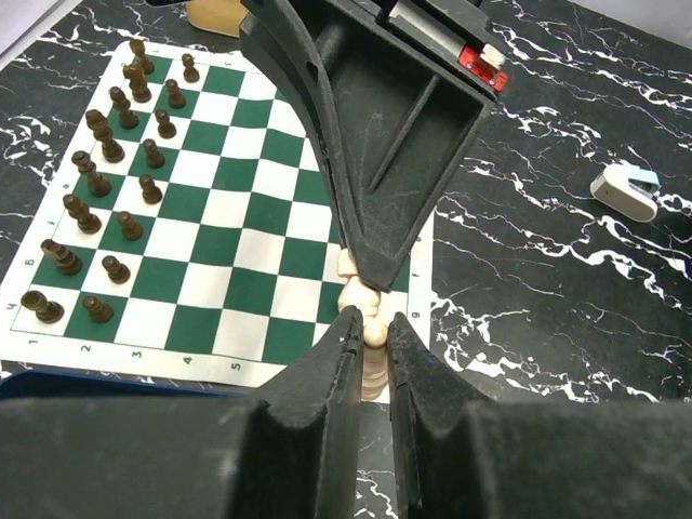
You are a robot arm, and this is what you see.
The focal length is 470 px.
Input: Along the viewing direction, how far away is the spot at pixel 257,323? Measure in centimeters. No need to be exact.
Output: 38 cm.
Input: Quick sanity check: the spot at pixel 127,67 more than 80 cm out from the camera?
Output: No.
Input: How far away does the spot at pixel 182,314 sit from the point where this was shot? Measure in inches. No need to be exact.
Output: 15 in.
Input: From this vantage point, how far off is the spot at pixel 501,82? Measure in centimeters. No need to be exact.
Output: 17 cm.
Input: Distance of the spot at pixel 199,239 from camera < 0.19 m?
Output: No.
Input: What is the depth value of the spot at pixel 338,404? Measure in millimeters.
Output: 80 mm.
